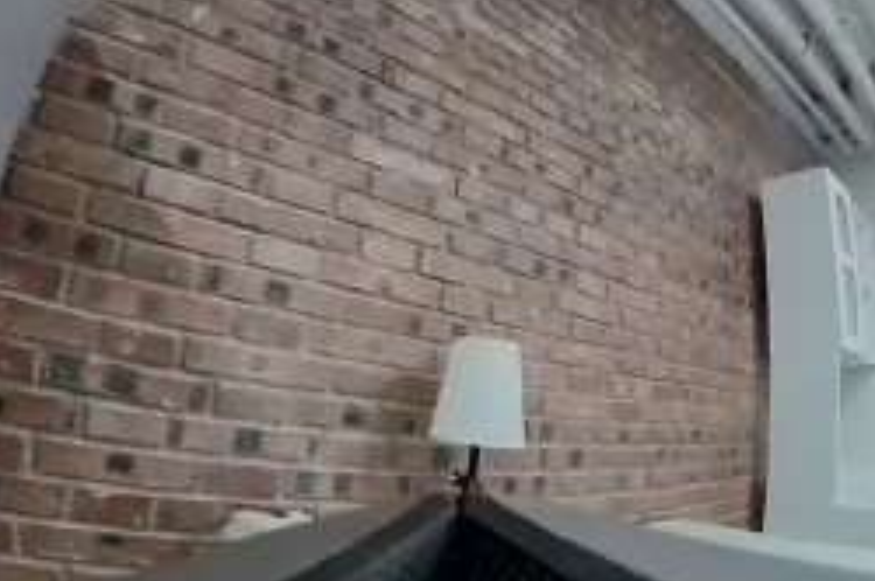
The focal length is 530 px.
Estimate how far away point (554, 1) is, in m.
1.357
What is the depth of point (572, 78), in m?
1.330
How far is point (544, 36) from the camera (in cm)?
129.8
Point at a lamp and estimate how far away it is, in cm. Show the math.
Pixel: (481, 404)
Edges: (435, 416), (523, 416)
Apparent size = 523 − 435 = 88 px
Physical size ≈ 14.0 cm
Depth = focal length × physical size ÷ apparent size = 530 × 14.0 ÷ 88 = 84.3 cm
